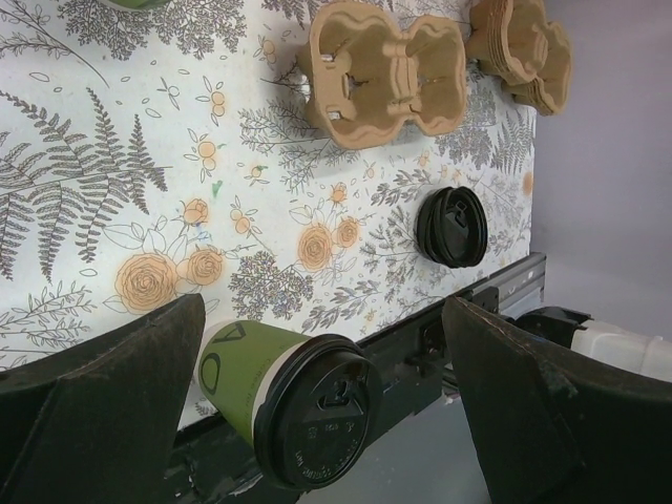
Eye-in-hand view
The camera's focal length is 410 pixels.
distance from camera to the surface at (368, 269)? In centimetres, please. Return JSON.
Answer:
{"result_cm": 42.0}
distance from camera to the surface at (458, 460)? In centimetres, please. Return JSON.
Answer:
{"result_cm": 62.7}
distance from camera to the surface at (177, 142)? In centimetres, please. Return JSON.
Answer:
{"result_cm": 27.0}
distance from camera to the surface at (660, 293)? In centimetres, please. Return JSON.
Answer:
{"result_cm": 63.9}
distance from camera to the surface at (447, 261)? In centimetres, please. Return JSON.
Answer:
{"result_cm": 45.7}
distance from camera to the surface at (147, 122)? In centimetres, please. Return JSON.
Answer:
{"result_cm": 25.5}
